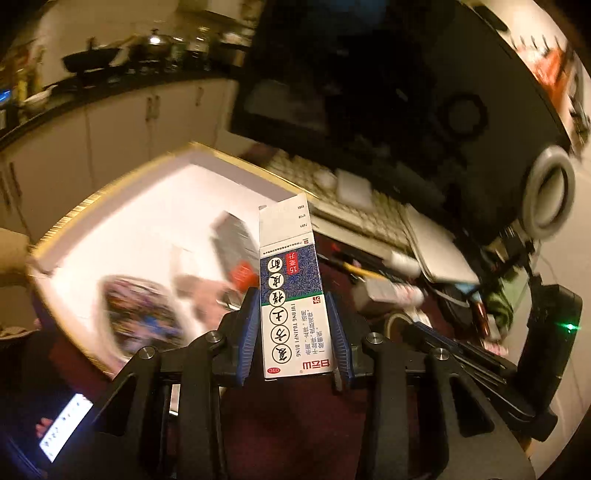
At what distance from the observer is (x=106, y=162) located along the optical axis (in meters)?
0.70

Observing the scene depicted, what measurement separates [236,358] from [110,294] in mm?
146

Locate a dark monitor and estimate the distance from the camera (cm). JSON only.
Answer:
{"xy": [369, 81], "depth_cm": 29.0}

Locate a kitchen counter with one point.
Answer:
[111, 89]

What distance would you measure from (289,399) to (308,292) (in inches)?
5.07

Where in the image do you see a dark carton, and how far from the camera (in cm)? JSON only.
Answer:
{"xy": [235, 240], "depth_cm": 23.2}

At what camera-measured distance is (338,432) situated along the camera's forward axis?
15.3 centimetres

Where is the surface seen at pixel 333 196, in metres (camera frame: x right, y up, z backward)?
(0.070, 0.077, -0.383)

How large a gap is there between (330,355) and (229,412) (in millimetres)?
124

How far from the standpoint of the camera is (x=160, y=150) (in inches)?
41.05

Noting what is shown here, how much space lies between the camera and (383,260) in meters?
0.36

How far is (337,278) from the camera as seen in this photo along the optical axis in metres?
0.30

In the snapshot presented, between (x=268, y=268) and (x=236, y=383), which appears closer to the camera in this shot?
(x=236, y=383)

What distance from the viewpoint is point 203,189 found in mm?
313

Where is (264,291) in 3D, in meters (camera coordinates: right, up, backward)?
(-0.015, -0.028, -0.123)

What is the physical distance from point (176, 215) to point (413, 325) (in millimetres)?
289

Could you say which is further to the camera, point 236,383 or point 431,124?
point 431,124

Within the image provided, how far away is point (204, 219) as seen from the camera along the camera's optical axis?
0.28 meters

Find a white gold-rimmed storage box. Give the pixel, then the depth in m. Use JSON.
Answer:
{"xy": [122, 207], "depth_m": 0.233}

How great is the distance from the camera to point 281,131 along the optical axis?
384 mm

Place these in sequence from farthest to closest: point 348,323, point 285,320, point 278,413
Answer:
point 278,413 > point 285,320 > point 348,323
